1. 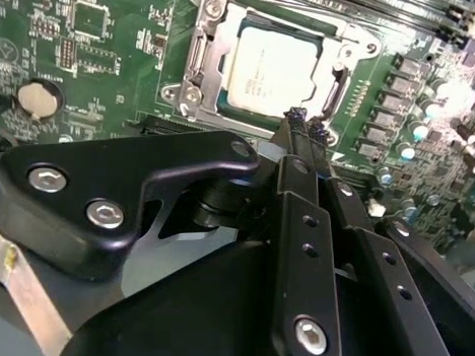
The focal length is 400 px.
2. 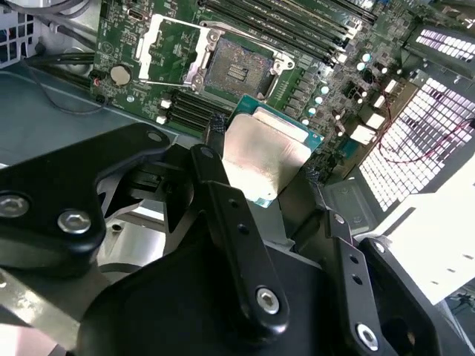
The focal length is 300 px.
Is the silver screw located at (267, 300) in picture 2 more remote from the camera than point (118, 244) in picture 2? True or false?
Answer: False.
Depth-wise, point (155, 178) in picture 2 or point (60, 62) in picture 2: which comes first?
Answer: Point (155, 178) in picture 2.
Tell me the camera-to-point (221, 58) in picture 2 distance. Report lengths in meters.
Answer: 0.298 meters.
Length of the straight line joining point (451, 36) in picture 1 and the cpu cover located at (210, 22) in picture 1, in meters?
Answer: 0.116 meters.
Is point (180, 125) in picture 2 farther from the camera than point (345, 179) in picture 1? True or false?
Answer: True.
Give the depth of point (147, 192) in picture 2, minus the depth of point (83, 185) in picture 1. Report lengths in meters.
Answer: 0.030 meters.
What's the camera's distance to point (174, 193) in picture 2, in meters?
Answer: 0.110 meters.
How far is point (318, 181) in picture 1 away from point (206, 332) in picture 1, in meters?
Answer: 0.072 meters.
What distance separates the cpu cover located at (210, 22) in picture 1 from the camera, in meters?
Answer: 0.195 meters.
